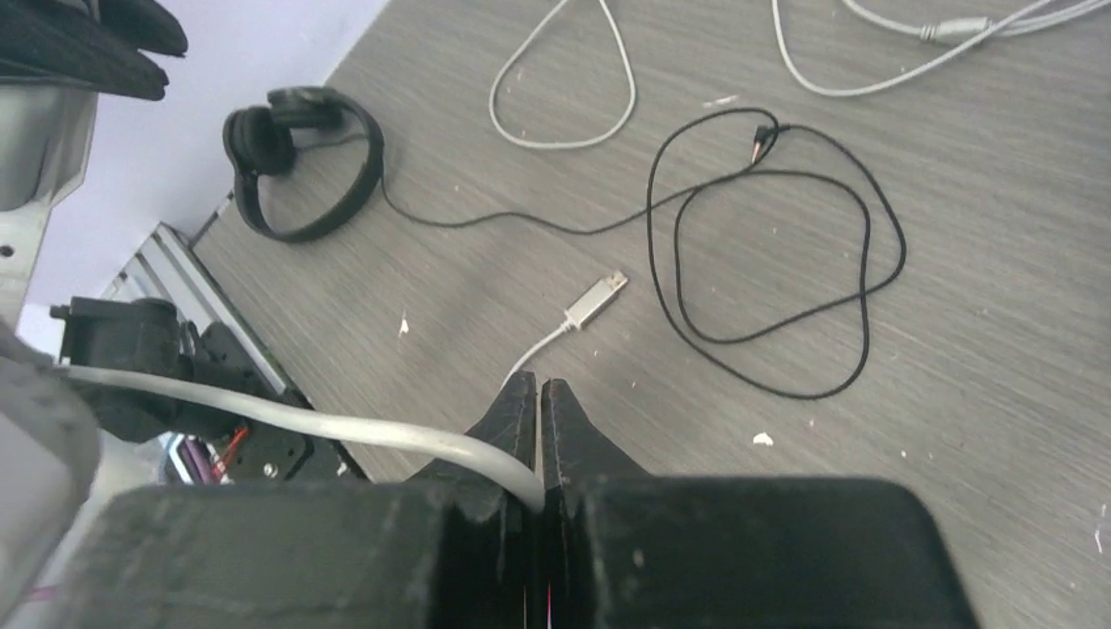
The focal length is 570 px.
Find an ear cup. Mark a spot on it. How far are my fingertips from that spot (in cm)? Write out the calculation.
Where the fingertips would meet: at (537, 390), depth ≈ 14.9 cm
Ear cup: at (263, 150), depth ≈ 56.0 cm
Forward = object depth − fingertip depth = 56.0 − 14.9 = 41.1 cm
Right of the fingertips ≈ -28.0 cm
Down from the fingertips ≈ -18.9 cm
Distance = √(forward² + right² + down²) = √(41.1² + (-28.0)² + (-18.9)²) = 53.2 cm
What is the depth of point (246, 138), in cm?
54.3
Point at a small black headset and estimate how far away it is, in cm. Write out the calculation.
Pixel: (307, 108)
Edges: (292, 88), (323, 237)
Span in pixels = √((323 − 292)² + (237 − 88)²) = 152 px
Physical span ≈ 14.9 cm
Distance from the camera = focal length × physical span ÷ span in pixels = 570 × 14.9 ÷ 152 = 55.9 cm
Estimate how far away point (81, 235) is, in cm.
61.9
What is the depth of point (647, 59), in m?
0.446
